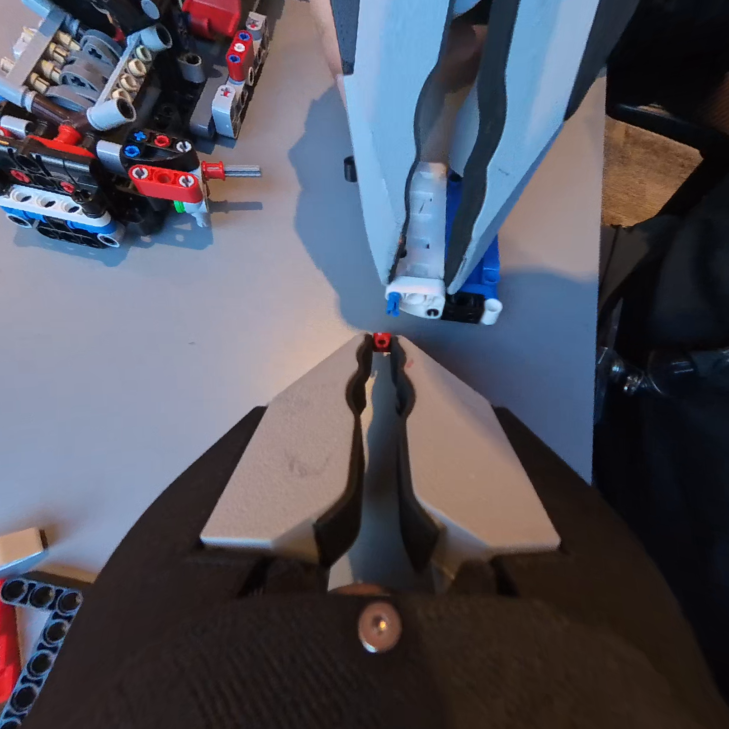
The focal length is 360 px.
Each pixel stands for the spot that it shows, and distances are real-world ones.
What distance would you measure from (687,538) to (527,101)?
23.7cm

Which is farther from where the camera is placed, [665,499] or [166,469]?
[665,499]

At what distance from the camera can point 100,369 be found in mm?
144

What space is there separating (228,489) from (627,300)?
0.30m

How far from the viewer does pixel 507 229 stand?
19.6cm

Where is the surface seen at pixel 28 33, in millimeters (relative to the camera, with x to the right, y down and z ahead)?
(-122, -121, 144)

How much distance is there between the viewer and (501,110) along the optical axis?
114 mm

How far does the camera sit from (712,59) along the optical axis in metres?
0.26

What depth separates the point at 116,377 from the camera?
14.4cm

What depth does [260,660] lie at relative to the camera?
46 millimetres

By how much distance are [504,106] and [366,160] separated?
0.04 metres

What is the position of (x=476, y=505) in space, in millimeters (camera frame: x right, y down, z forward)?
(22, 27, 69)

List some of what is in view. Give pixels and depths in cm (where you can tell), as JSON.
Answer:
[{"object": "blue pin", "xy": [392, 304], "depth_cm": 14.6}, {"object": "half-built lego model", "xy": [90, 103], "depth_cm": 14.4}, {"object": "tiny red pin", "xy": [381, 342]}]

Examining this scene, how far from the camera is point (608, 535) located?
2.46 inches

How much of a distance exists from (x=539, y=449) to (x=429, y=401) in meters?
0.03

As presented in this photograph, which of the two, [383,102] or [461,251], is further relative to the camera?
[461,251]

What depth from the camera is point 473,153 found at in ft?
0.42

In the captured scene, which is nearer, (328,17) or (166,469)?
(328,17)
